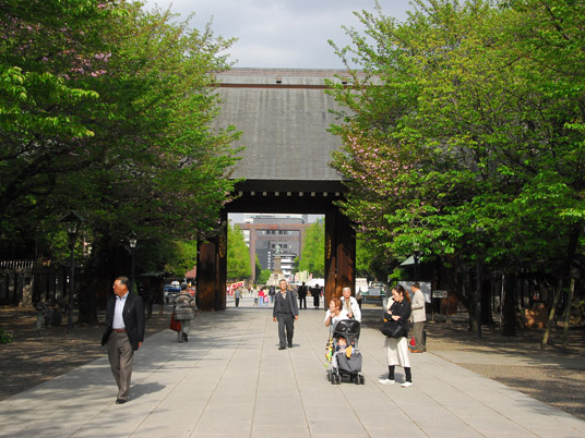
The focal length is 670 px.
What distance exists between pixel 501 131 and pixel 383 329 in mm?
8985

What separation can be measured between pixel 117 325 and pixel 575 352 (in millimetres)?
14140

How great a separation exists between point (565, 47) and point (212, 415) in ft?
36.5

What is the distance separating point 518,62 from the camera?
18390 mm

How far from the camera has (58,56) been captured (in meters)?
15.5

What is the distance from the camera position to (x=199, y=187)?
25591mm

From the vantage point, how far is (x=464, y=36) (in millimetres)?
23654

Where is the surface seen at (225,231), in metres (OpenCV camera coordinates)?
(-3.93, 0.73, 38.99)

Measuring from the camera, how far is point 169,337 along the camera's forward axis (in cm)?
2152

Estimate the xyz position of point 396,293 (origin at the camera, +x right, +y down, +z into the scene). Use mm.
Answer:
(1906, 1367, 12222)

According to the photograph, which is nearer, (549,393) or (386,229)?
(549,393)

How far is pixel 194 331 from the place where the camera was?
23.9 metres

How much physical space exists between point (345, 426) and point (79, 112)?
10066mm

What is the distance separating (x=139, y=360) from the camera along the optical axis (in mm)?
15154

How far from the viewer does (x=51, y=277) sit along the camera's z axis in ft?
141

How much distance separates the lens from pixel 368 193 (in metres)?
28.1

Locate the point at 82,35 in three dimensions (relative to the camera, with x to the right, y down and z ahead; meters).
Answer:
(-4.83, -4.23, 15.30)

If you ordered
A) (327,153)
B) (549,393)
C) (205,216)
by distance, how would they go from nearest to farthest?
(549,393)
(205,216)
(327,153)

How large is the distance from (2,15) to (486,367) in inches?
483

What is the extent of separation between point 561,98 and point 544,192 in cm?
329

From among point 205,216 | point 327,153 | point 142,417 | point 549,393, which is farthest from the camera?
point 327,153

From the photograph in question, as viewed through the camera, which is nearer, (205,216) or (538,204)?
(538,204)

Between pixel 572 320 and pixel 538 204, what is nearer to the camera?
pixel 538 204
